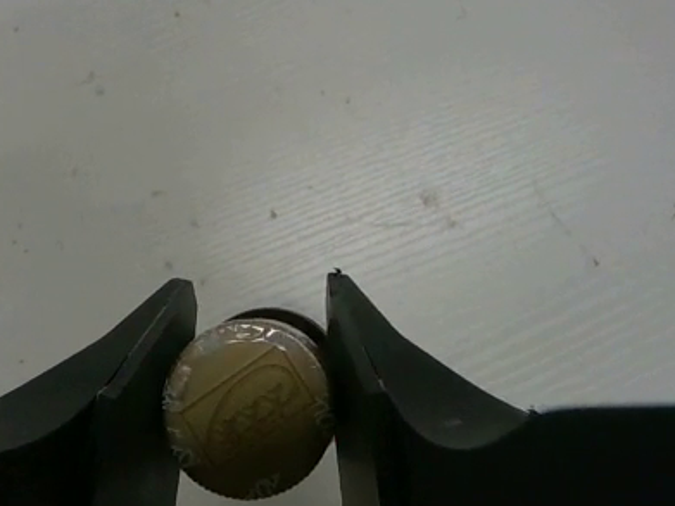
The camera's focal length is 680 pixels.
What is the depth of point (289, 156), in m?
0.274
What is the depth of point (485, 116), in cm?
27.4
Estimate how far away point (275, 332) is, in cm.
10.8
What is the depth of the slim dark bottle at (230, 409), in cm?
10.7
